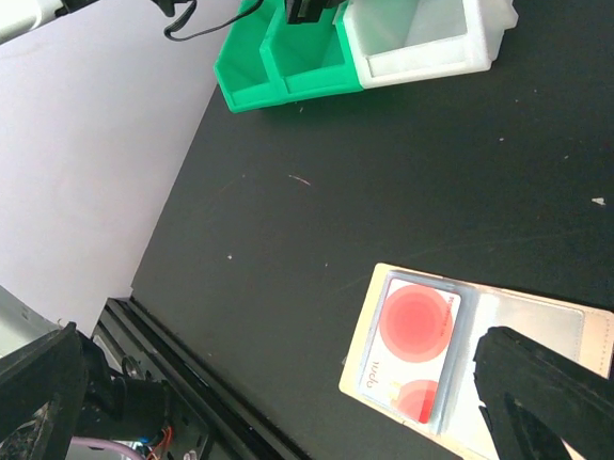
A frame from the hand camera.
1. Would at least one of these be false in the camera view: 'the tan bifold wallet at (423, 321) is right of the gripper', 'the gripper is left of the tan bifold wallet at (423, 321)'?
No.
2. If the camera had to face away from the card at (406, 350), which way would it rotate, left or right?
Left.
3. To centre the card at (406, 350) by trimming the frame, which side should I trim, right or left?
Left.
